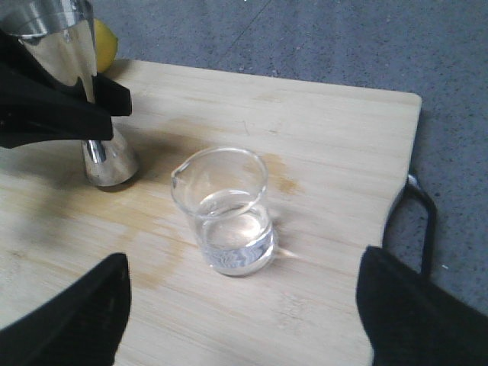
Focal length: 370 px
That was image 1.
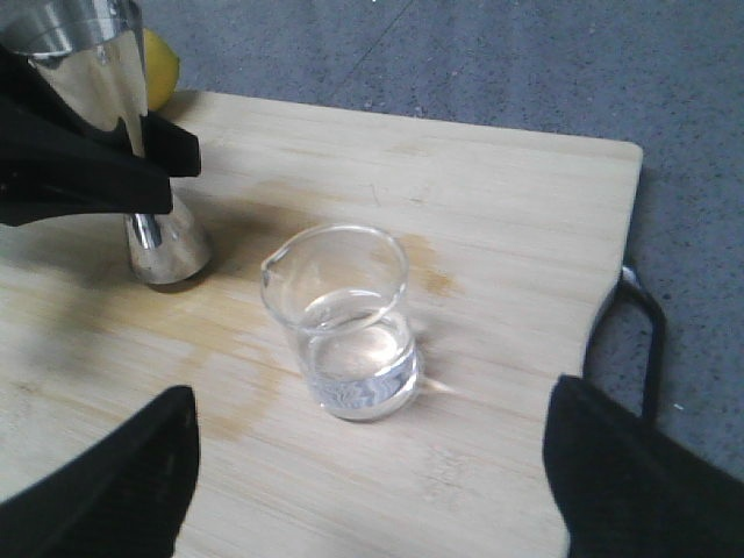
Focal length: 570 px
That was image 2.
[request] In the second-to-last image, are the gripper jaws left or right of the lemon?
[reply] Right
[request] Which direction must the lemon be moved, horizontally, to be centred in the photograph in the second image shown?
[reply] Right
